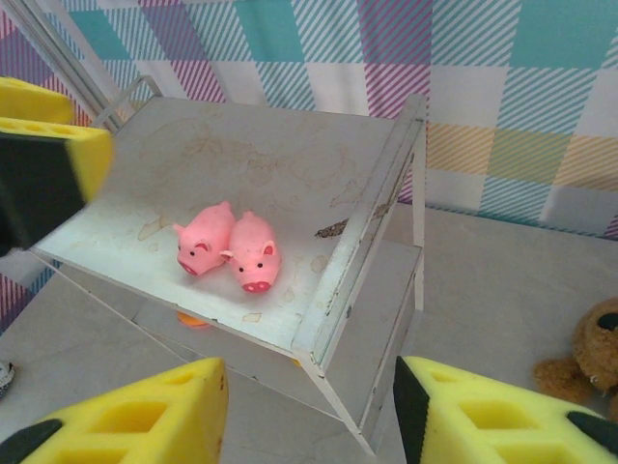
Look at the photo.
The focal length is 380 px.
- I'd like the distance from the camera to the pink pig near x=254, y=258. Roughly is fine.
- 22 cm or so.
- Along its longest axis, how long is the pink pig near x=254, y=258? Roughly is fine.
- I'd put the pink pig near x=254, y=258 at 4 cm.
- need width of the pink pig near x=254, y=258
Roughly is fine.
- Approximately 3 cm.
